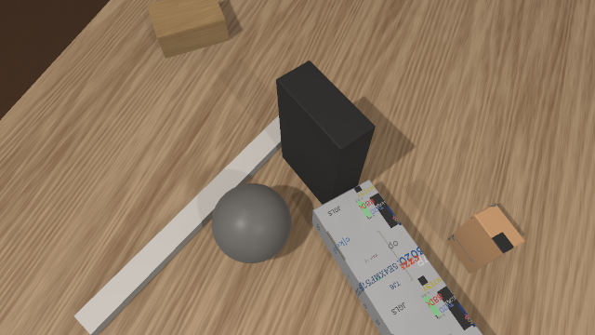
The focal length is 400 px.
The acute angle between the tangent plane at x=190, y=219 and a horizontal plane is 0°.
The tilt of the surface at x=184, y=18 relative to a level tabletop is 0°.
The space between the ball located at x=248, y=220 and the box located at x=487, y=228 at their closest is 4.7 inches.
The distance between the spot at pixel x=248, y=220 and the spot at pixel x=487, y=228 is 6.0 inches.
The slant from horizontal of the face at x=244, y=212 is 8°.
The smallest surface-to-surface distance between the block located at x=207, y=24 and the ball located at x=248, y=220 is 7.0 inches.
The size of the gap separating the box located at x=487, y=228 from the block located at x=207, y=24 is 11.0 inches.
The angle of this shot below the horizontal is 62°.
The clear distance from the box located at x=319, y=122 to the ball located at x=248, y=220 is 1.1 inches.
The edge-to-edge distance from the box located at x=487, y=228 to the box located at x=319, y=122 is 3.1 inches.
